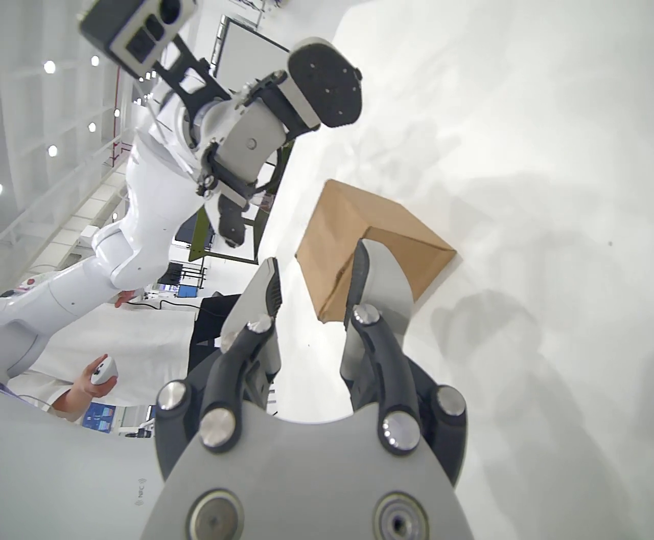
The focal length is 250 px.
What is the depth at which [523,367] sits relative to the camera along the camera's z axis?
123 millimetres

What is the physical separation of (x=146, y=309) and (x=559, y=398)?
1.033 m

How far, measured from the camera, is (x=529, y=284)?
12.8cm

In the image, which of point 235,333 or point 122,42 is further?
point 122,42

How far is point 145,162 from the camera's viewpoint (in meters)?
0.311

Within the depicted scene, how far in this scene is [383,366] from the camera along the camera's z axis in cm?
6.9

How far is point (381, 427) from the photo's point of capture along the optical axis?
0.054 metres

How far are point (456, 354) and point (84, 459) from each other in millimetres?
538

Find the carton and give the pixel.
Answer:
[353, 237]

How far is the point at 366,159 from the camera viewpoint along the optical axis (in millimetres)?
289

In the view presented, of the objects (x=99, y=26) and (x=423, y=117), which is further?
(x=423, y=117)

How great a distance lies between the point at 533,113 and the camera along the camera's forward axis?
136mm

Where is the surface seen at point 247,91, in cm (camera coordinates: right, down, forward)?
(-5.6, -12.2, 17.7)

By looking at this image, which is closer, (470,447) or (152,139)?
(470,447)

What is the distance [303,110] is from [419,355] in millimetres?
202

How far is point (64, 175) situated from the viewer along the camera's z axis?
4.467 metres

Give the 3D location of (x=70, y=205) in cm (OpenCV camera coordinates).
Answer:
(-527.8, -103.7, 474.9)

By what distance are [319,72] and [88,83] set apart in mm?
7095
